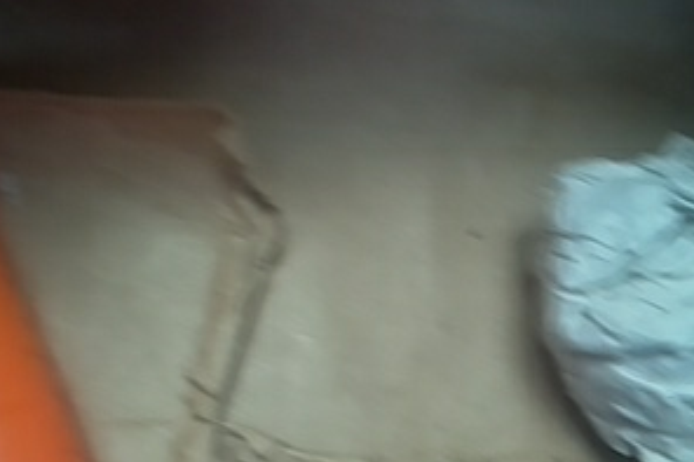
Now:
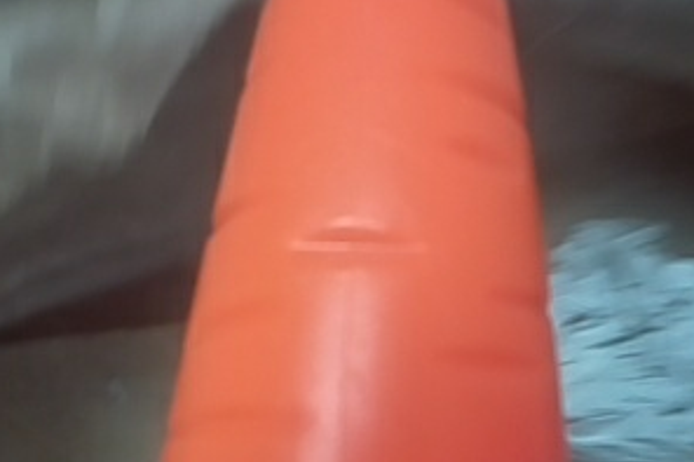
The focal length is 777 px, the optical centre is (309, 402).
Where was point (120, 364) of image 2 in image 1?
[22, 153]
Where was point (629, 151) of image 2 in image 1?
out of view
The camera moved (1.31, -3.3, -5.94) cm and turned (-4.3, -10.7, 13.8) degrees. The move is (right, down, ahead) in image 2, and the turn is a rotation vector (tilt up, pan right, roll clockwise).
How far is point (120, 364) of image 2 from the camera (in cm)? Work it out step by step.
Same point in image 1: (22, 153)
Lens distortion: small
Corrected for the turn = (22, 153) rotated by (4.3, 10.7, -13.8) degrees = (117, 161)
Shift in y = 161 - 364 = -203 px
Pixels from centre = 161 - 402 = -241 px
Depth = (focal length * move down - pixels from centre * move ahead) / shift = (777 * (-3.3) - (-241) * (-5.94)) / (-203) = (-2564.1 - 1431.54) / (-203) = -3995.64 / (-203) = 19.7 cm
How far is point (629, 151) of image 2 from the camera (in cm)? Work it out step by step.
Same point in image 1: out of view, so can't triangulate
Depth by eye: about 17.8 cm
